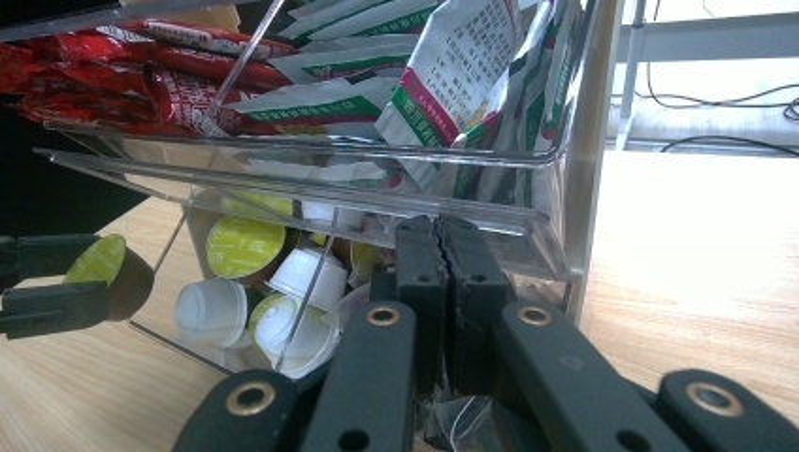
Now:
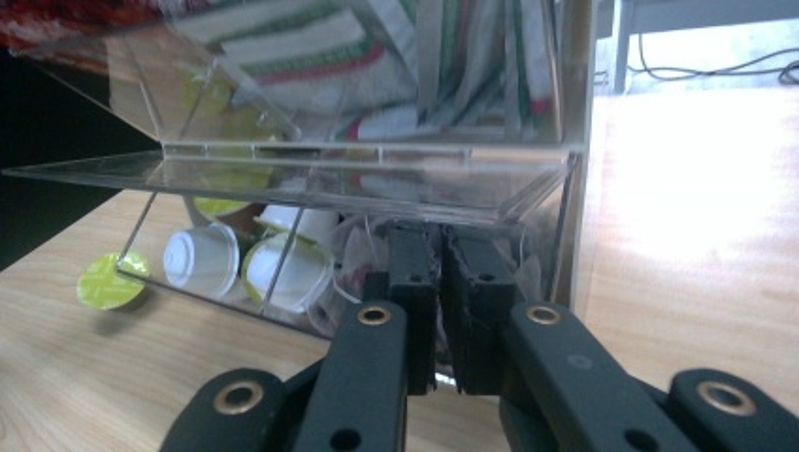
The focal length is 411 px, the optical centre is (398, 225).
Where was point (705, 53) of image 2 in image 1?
[712, 84]
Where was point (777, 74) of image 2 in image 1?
[782, 109]
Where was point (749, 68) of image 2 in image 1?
[754, 101]
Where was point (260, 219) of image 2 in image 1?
[271, 284]
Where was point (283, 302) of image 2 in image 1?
[290, 366]
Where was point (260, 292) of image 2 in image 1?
[271, 357]
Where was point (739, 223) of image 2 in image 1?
[732, 304]
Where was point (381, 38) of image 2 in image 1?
[400, 169]
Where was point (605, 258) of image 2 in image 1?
[601, 331]
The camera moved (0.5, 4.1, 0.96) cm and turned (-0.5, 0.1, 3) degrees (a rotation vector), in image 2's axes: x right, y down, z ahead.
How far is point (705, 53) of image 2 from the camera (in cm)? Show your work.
Same point in image 1: (712, 84)
Lens distortion: small
With the camera's turn undone = (712, 84) rotated by (0.5, -0.1, -3) degrees = (704, 64)
Parallax in y = 64 - 53 = 11 px
Pixels from centre = 64 - 225 = -161 px
Depth = (focal length * move down - pixels from centre * move ahead) / parallax = (411 * 4.1 - (-161) * 0.96) / 11 = (1685.1 - (-154.56)) / 11 = 1839.66 / 11 = 167.2 cm
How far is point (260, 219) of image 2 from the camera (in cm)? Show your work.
Same point in image 1: (271, 284)
Lens distortion: small
With the camera's turn undone = (271, 284) rotated by (0.5, -0.1, -3) degrees = (274, 287)
Parallax in y = 287 - 219 = 68 px
Pixels from centre = 287 - 225 = 62 px
Depth = (focal length * move down - pixels from centre * move ahead) / parallax = (411 * 4.1 - 62 * 0.96) / 68 = (1685.1 - 59.52) / 68 = 1625.58 / 68 = 23.9 cm
